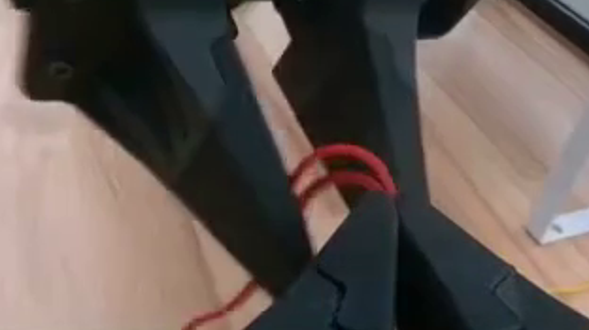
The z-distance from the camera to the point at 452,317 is 6.6 centimetres.
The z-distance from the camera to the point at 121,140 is 13.8 centimetres.
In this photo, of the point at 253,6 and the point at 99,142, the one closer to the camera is the point at 99,142.
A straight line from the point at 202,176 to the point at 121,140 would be 2.9 centimetres long.
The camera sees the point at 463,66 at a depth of 47.1 centimetres.
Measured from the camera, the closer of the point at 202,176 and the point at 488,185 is the point at 202,176.
